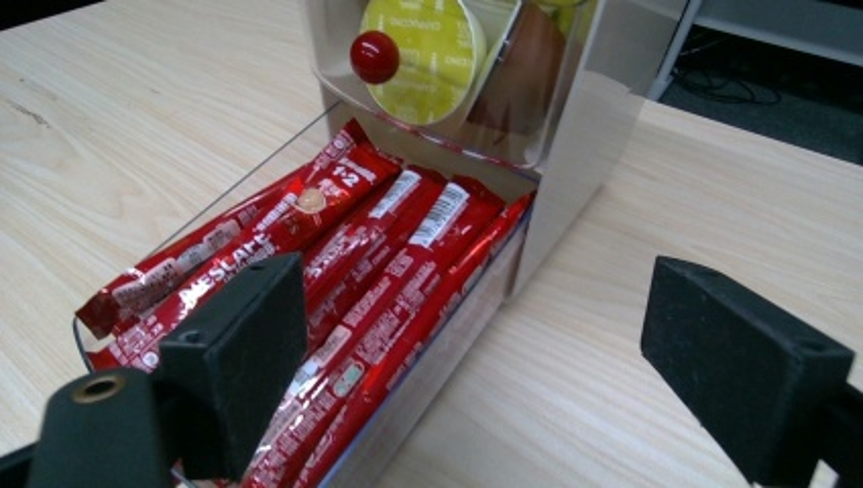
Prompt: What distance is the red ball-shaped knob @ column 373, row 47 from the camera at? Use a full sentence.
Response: The distance from the camera to the red ball-shaped knob @ column 373, row 47 is 0.148 m.

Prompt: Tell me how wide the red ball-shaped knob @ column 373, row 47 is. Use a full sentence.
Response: The estimated width of the red ball-shaped knob @ column 373, row 47 is 0.016 m.

